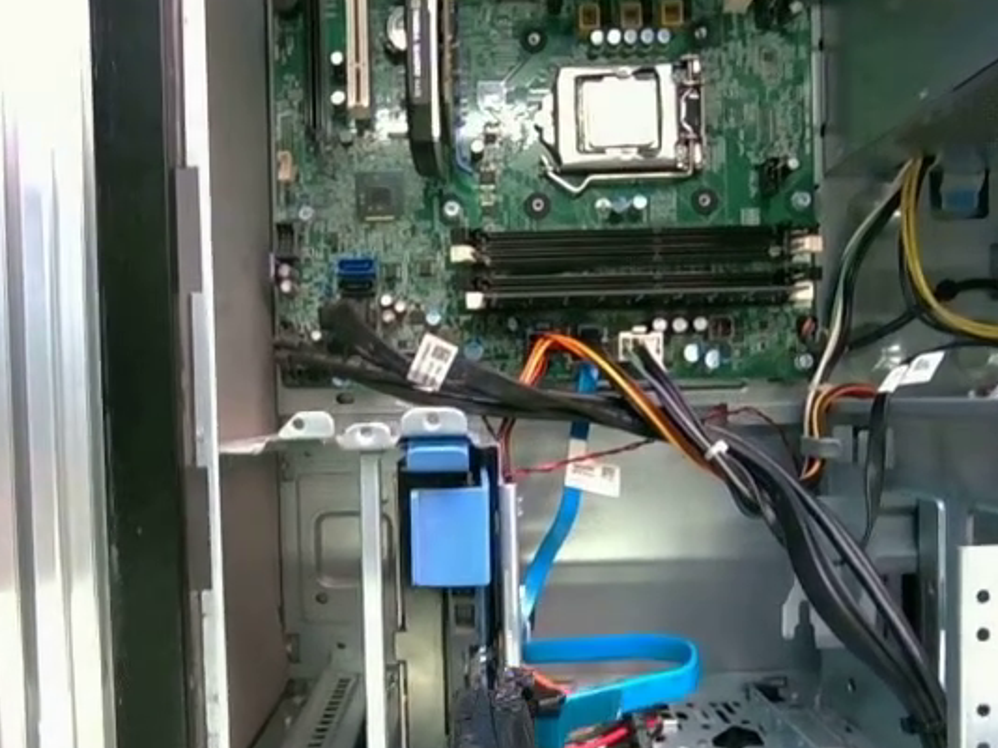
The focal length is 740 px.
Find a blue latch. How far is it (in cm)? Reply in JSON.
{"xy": [451, 532], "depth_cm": 19.9}
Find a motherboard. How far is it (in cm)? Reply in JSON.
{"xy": [522, 154], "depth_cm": 33.2}
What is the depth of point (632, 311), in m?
0.327
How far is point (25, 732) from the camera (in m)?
0.366
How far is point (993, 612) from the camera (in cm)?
18.9
